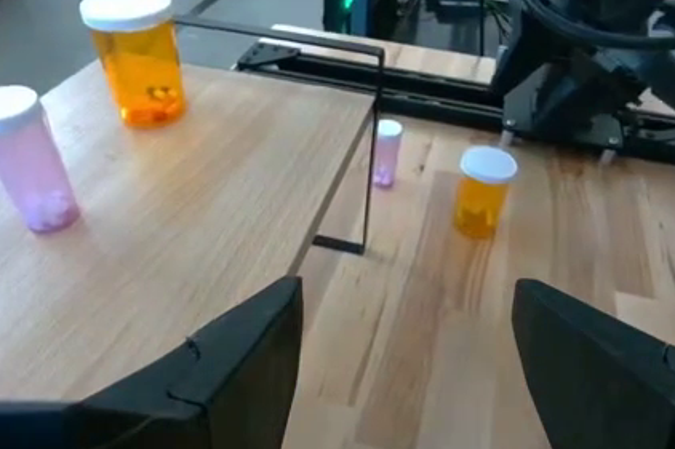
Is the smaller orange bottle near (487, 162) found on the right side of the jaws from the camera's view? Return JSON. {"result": true}
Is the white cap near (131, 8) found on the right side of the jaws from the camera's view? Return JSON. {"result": false}
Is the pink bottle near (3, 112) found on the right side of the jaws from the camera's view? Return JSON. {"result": false}
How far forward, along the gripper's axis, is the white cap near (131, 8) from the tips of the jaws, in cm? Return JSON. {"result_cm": 18.3}
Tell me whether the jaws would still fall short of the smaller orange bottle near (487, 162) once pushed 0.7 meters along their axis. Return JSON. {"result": false}
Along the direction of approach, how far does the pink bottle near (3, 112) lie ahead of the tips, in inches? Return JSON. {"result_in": 4.0}
